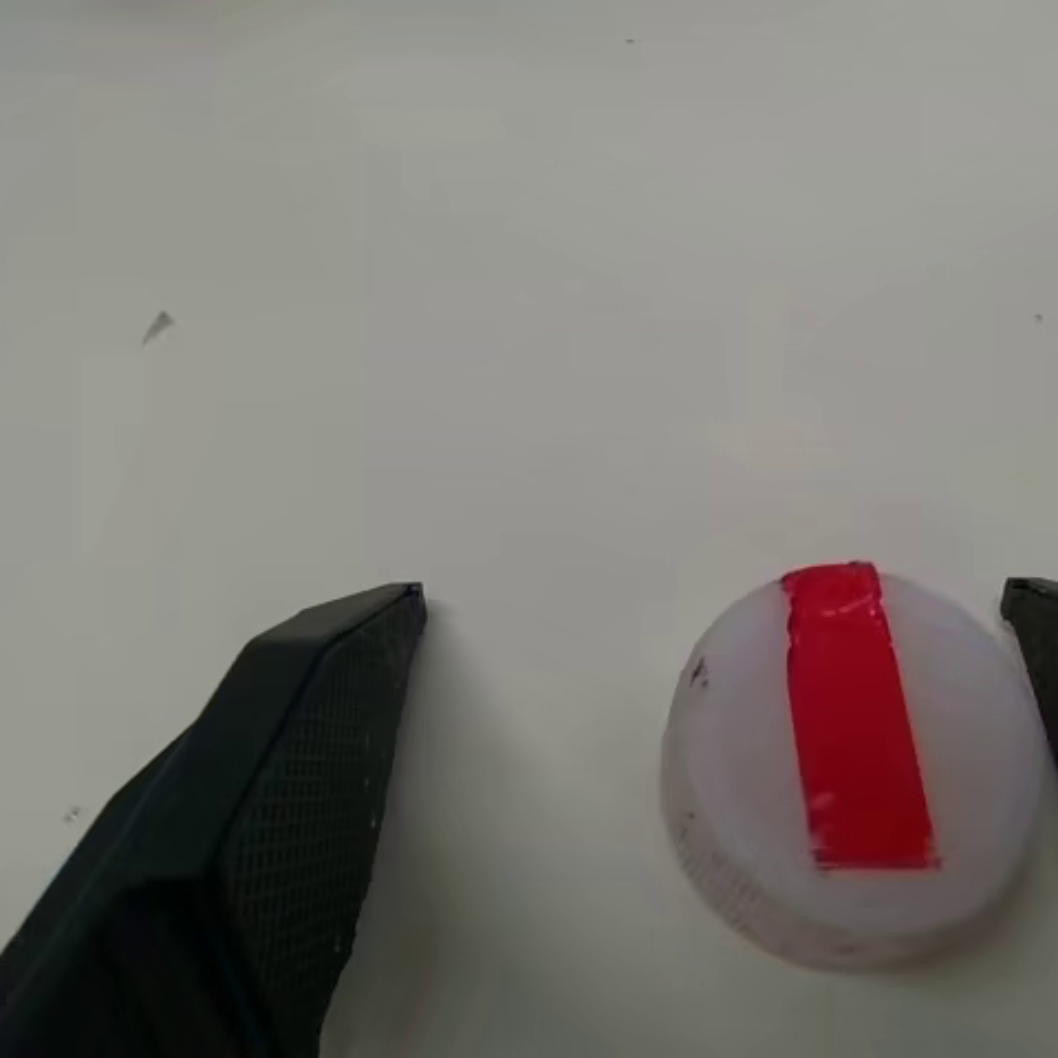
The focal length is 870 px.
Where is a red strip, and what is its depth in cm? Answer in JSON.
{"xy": [865, 794], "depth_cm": 7.8}
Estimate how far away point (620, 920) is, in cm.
8.5
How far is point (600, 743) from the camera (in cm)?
9.5
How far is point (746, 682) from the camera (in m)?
0.085
